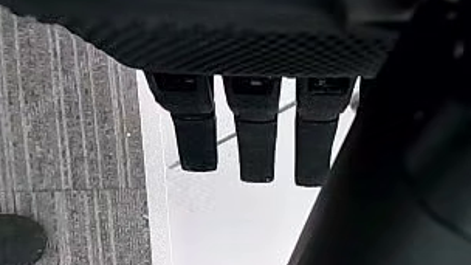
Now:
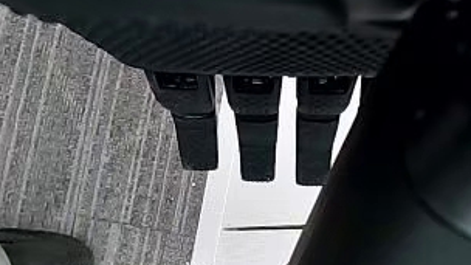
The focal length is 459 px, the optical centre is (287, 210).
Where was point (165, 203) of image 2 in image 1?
[104, 160]
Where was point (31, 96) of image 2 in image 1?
out of view
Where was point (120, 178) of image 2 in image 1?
[49, 145]
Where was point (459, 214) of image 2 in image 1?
on the gripper
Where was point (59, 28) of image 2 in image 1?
out of view
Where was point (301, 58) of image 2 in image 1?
on the gripper
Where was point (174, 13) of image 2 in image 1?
on the gripper
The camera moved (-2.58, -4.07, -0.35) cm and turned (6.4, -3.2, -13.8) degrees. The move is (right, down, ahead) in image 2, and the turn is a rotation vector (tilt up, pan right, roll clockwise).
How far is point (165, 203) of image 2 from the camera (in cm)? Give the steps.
Match in image 1: (104, 160)
Lens distortion: small
Without the rotation = (104, 160) rotated by (-6.4, 3.2, 13.8) degrees = (145, 174)
Disparity in y = 174 − 203 = -29 px
Pixels from centre = 174 − 210 = -36 px
Depth = (focal length × move down − pixels from centre × move ahead) / disparity = (459 × (-4.07) − (-36) × (-0.35)) / (-29) = (-1868.13 − 12.6) / (-29) = -1880.73 / (-29) = 64.9 cm
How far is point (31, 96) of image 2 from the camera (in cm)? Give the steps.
Match in image 1: out of view, so can't triangulate
Depth by eye ≈ 57.0 cm
